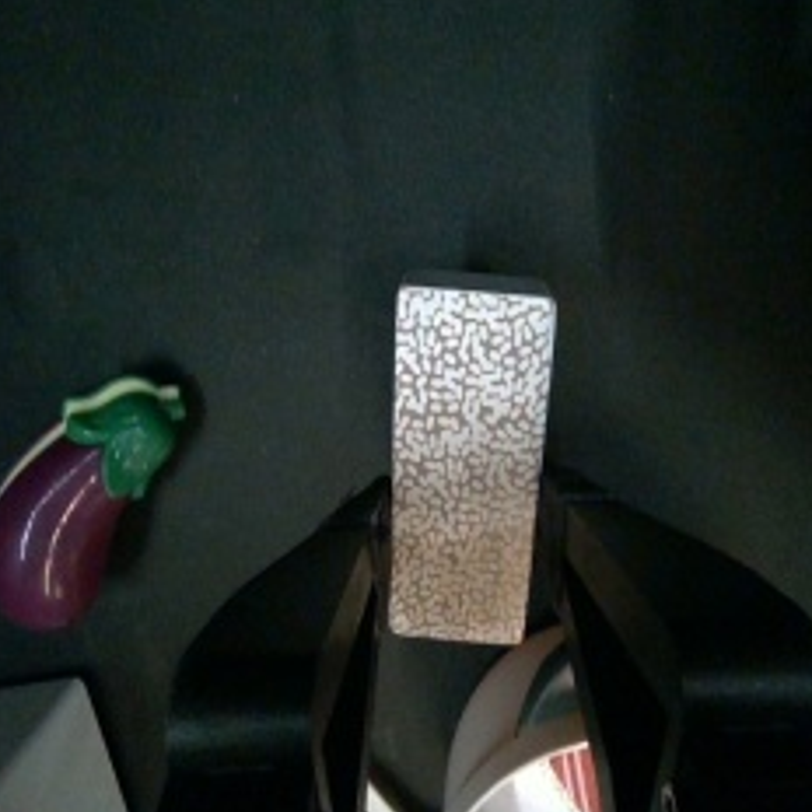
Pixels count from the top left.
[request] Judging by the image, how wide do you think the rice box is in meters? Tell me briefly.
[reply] The rice box measures 0.036 m across.
